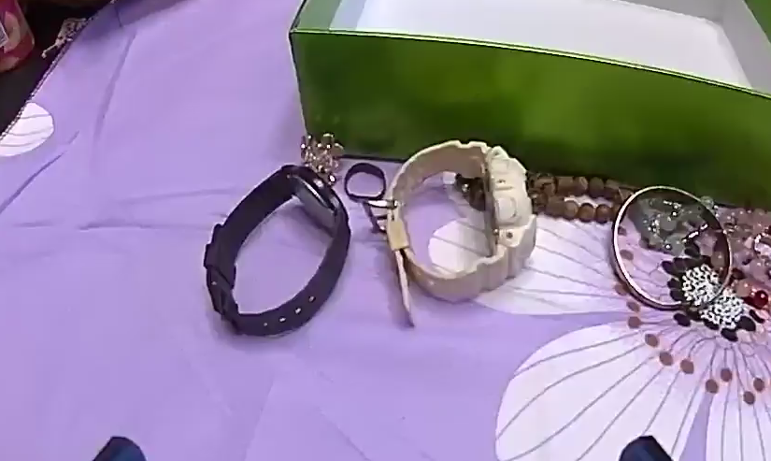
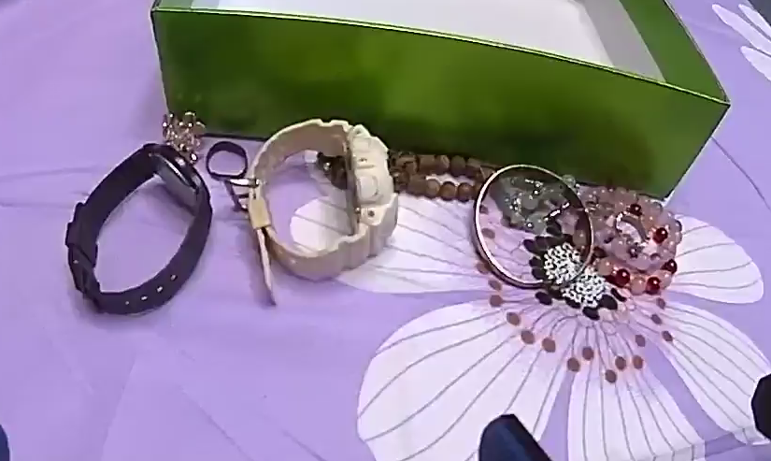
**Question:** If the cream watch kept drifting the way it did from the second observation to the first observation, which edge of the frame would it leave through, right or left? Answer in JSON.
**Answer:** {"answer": "right"}

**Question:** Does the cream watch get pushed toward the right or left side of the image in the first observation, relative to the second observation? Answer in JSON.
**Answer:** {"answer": "right"}

